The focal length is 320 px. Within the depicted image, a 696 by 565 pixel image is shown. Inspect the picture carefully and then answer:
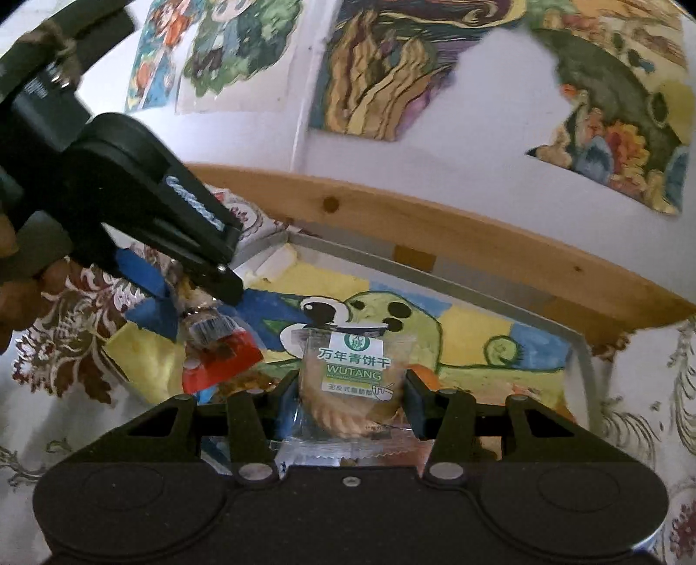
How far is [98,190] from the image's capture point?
89 mm

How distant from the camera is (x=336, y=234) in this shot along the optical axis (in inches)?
14.65

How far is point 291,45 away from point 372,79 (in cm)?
15.0

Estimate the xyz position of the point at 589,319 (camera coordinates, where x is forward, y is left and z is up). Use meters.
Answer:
(0.283, -0.257, -0.022)

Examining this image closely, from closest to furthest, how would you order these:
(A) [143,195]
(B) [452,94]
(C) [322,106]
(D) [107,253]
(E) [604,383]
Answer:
(A) [143,195]
(D) [107,253]
(E) [604,383]
(B) [452,94]
(C) [322,106]

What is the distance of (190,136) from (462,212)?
0.489 m

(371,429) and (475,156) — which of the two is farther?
(475,156)

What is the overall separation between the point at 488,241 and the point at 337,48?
1.093 ft

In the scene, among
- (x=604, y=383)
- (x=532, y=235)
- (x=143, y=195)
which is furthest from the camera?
(x=532, y=235)

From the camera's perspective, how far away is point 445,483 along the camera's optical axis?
5.2 cm

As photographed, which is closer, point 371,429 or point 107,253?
point 371,429

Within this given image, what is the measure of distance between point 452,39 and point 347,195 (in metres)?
0.257

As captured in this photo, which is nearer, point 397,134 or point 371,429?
point 371,429

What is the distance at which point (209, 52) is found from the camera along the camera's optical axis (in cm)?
42.1

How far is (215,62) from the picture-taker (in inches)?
16.65

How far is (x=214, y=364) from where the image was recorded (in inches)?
7.19

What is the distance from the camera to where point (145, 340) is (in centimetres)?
21.6

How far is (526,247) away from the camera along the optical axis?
297 millimetres

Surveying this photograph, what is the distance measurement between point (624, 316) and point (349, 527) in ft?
1.224

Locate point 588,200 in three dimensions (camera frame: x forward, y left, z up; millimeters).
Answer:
(306, -288, 120)

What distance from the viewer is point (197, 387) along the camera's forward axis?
0.606 feet

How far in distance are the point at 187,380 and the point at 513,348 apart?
0.275 metres

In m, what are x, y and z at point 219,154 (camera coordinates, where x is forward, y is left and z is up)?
(0.478, 0.224, 0.243)
